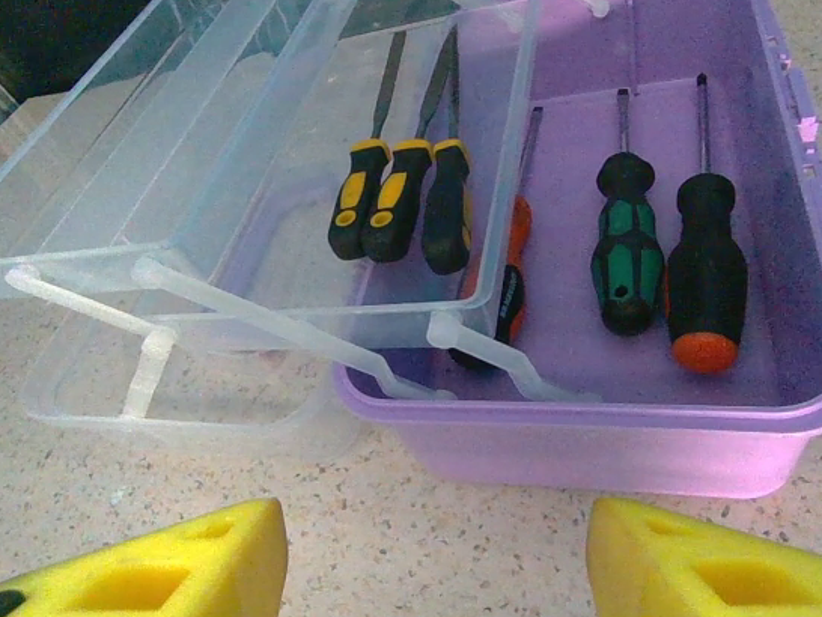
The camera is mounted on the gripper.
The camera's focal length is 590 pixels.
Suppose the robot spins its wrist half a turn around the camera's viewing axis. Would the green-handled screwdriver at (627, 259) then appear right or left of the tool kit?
Left
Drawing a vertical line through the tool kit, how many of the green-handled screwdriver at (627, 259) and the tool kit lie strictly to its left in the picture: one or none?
None
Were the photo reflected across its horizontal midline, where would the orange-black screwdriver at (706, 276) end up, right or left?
Right
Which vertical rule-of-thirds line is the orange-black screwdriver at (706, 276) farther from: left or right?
Left
